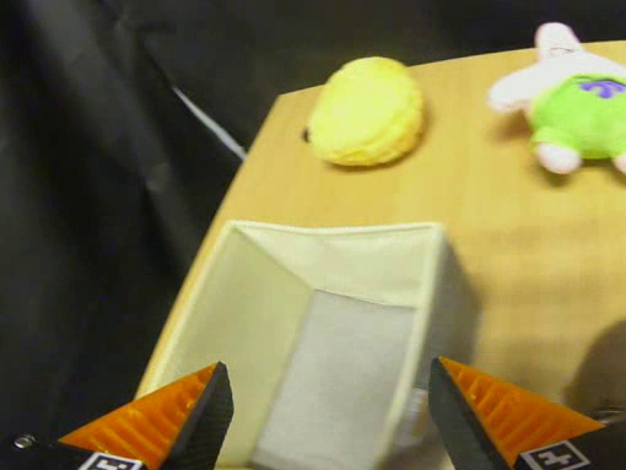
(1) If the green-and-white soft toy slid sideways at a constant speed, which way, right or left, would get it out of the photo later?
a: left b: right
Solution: a
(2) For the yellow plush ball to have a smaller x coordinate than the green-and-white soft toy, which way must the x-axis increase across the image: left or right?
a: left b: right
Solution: b
